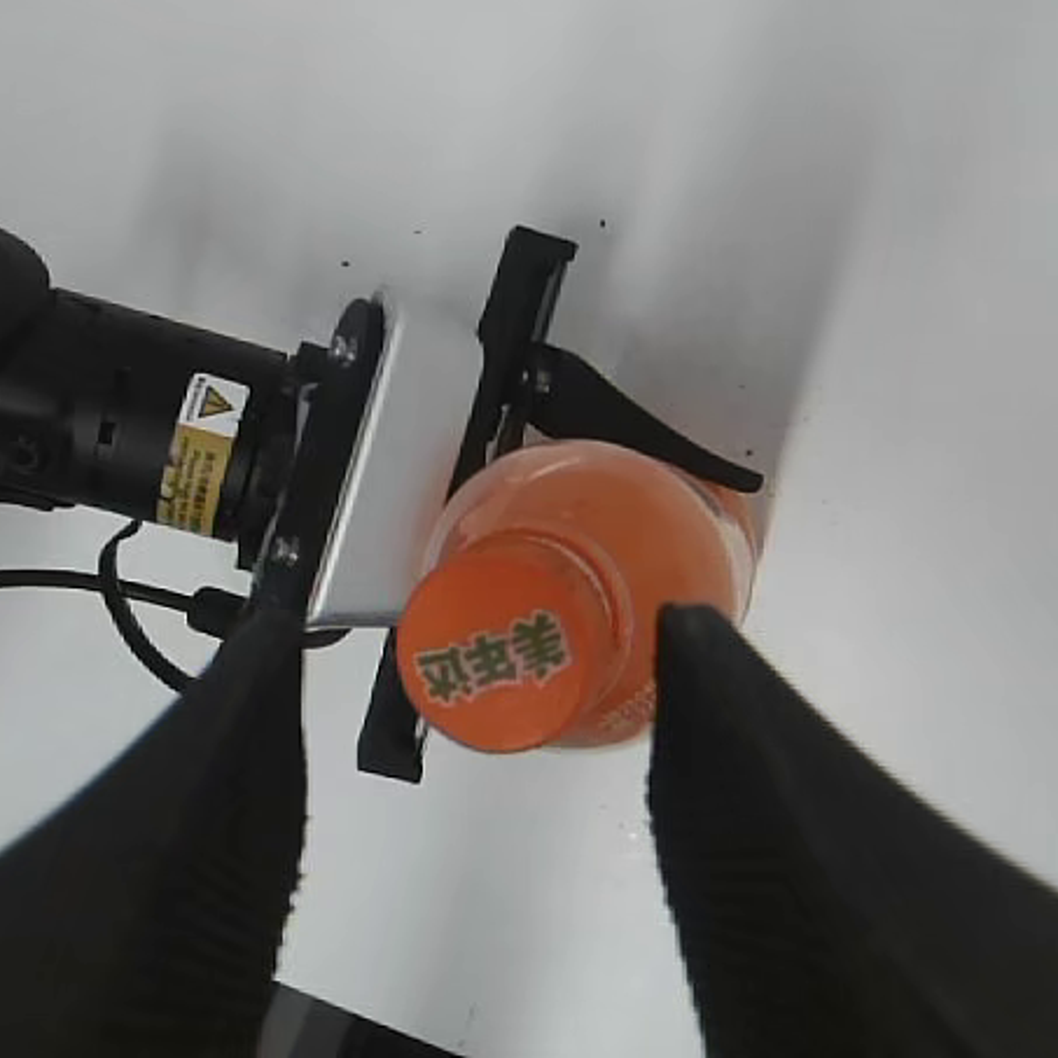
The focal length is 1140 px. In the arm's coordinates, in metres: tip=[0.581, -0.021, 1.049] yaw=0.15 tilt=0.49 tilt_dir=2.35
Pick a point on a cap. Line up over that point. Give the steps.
Cap: pixel (519, 645)
Spot straight below the gripper: (545, 641)
Offset right in the image ≈ -0.003 m
Offset up in the image ≈ -0.001 m
Image right, in the arm's axes = (cos(yaw), sin(yaw)) = (cos(0.15), sin(0.15)) = (0.989, 0.149)
Image up, in the arm's axes = (-sin(yaw), cos(yaw)) = (-0.149, 0.989)
Move = offset right × image right + offset up × image up = -0.003 × (0.989, 0.149) + (-0.001) × (-0.149, 0.989) = (-0.003, -0.001) m
Goal = tip + move = (0.581, -0.021) + (-0.003, -0.001) = (0.578, -0.022) m
Length of the move = √((-0.003)² + (-0.001)²) = 0.003 m
Lined up before the move (within 0.02 m)? 0.003 < 0.02, so yes
